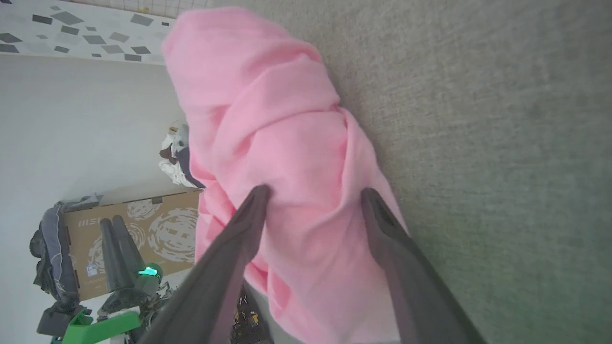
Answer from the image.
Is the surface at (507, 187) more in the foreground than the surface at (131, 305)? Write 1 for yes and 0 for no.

1

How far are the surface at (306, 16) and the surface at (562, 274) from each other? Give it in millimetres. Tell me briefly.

About 160 mm apart.

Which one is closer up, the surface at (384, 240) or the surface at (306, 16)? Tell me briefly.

The surface at (384, 240) is closer.

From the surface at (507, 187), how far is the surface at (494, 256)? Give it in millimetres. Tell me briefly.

Best guess: 25 mm.

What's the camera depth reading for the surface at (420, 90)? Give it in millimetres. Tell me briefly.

Estimated at 90 mm.

